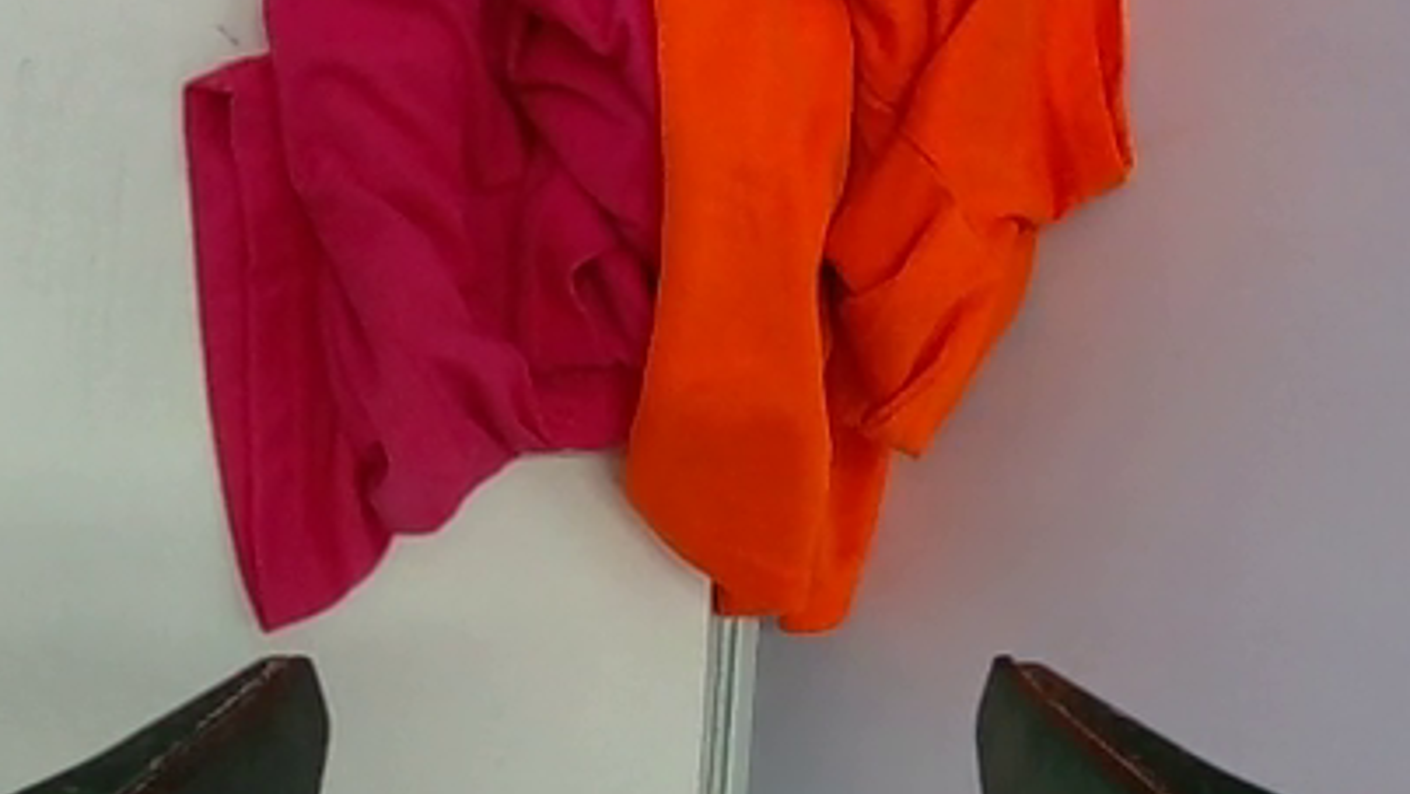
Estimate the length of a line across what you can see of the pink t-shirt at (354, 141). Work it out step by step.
True span ≈ 12.3 cm
Edge pixels: (187, 149), (655, 127)
Apparent span = √((655 - 187)² + (149 - 127)²) = 469 px
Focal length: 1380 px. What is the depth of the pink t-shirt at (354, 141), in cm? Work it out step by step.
Depth = focal length × true span / apparent span = 1380 × 12.3 / 469 = 36.2 cm
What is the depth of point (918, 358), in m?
0.412
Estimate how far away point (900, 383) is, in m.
0.413
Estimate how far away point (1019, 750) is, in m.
0.133
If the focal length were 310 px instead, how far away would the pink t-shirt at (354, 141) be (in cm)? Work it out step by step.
Depth = focal length × true span / apparent span = 310 × 12.3 / 469 = 8.1 cm
